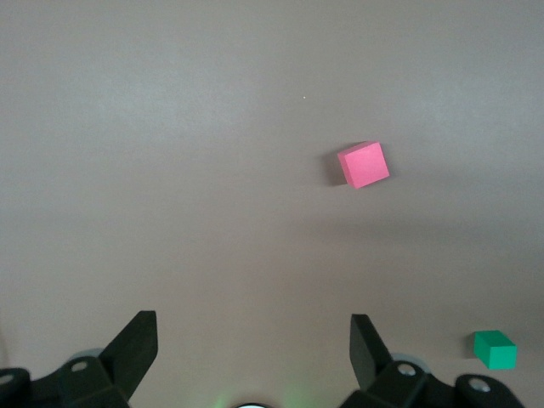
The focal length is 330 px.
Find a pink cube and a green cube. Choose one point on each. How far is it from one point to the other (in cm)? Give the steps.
Pink cube: at (363, 163), depth ≈ 53.1 cm
Green cube: at (495, 350), depth ≈ 61.5 cm
Difference across the image ≈ 43.7 cm
Depth difference = 61.5 − 53.1 = 8.4 cm
Straight-line distance = √(difference across the image² + depth difference²) = √(43.7² + 8.4²) = 44.5 cm
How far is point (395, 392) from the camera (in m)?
0.094
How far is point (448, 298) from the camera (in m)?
0.647
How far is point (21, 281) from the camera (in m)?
0.647
